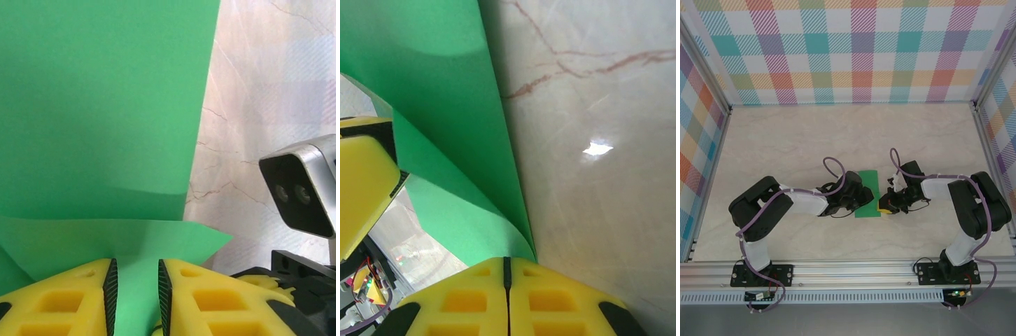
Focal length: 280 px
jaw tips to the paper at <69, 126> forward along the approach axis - 13 millimeters
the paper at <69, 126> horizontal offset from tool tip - left by 21 millimeters
